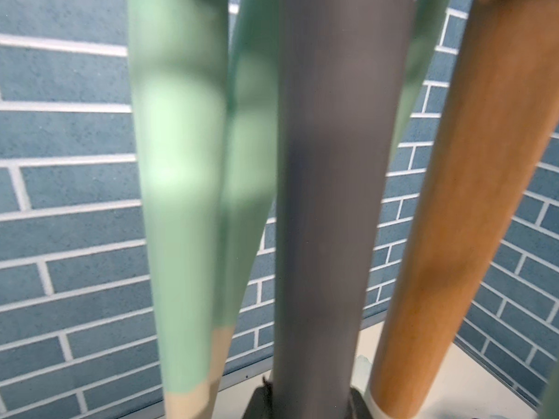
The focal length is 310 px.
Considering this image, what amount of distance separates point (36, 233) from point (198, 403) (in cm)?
26.2

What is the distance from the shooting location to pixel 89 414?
37.4cm

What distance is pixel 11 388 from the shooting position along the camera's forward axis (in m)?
0.323

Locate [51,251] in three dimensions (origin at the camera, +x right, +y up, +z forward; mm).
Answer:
(-197, -34, 289)

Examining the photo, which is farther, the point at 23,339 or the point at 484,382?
the point at 484,382

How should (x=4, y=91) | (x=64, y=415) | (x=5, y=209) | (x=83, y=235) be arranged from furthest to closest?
(x=64, y=415)
(x=83, y=235)
(x=5, y=209)
(x=4, y=91)

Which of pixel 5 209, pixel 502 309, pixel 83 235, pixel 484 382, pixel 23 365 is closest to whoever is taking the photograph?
pixel 5 209

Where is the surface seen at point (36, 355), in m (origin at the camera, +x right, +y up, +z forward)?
(-0.233, -0.132, 0.319)

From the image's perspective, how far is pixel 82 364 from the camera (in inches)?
13.56

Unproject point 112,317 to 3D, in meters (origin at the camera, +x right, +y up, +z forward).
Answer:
(-0.171, -0.105, 0.338)

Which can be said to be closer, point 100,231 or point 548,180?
point 100,231

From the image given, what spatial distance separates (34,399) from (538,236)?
0.647 metres

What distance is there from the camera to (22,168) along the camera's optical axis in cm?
25.7

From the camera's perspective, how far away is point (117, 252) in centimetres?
31.4

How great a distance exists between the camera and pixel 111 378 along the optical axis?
368 mm

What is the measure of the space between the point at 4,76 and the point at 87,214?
10.8 centimetres

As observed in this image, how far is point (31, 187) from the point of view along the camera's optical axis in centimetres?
26.4

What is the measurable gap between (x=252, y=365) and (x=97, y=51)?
1.294ft

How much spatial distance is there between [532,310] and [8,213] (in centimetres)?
64.0

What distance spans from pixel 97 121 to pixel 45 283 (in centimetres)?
14.5

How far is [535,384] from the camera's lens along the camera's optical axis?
17.60 inches

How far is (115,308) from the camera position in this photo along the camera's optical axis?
1.100ft
